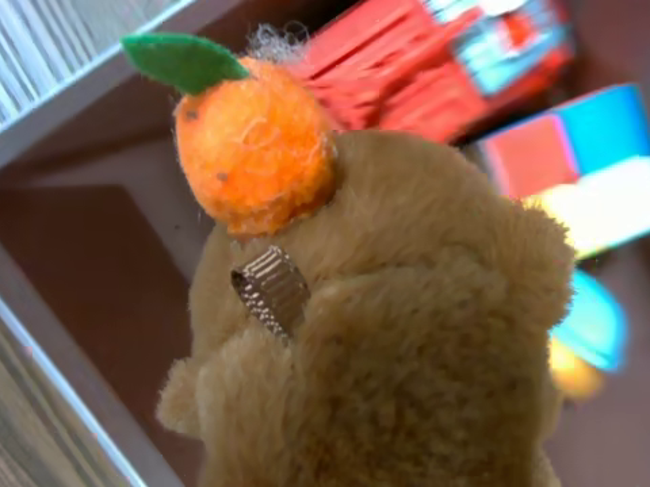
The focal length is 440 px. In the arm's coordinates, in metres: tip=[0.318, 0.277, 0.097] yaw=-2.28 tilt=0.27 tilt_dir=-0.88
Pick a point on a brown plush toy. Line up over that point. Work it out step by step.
Brown plush toy: pixel (394, 338)
Spot straight below the gripper: (368, 326)
Gap right in the image ≈ 0.001 m
Gap up in the image ≈ 0.026 m (measured in the arm's xy plane; from this camera angle, the point appears below the landing spot)
Image right, in the arm's axes = (cos(yaw), sin(yaw)) = (cos(-2.28), sin(-2.28)) = (-0.651, -0.759)
Image up, in the arm's axes = (-sin(yaw), cos(yaw)) = (0.759, -0.651)
Move = gap right * image right + gap up * image up = 0.001 * (-0.651, -0.759) + 0.026 * (0.759, -0.651) = (0.019, -0.018) m
Goal = tip + move = (0.318, 0.277) + (0.019, -0.018) = (0.337, 0.259) m
Distance to move = sqrt(0.019^2 + (-0.018)^2) = 0.026 m
Already lined up (within 0.02 m)? 0.026 >= 0.02, so no
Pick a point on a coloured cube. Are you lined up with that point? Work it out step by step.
Coloured cube: pixel (584, 163)
Spot straight below the gripper: (368, 326)
Gap right in the image ≈ 0.071 m
Gap up in the image ≈ 0.053 m
Image right, in the arm's axes = (cos(yaw), sin(yaw)) = (cos(-2.28), sin(-2.28)) = (-0.651, -0.759)
Image up, in the arm's axes = (-sin(yaw), cos(yaw)) = (0.759, -0.651)
Move = gap right * image right + gap up * image up = 0.071 * (-0.651, -0.759) + 0.053 * (0.759, -0.651) = (-0.006, -0.088) m
Goal = tip + move = (0.318, 0.277) + (-0.006, -0.088) = (0.312, 0.189) m
Distance to move = sqrt((-0.006)^2 + (-0.088)^2) = 0.088 m
Lined up (within 0.02 m)? 0.088 >= 0.02, so no
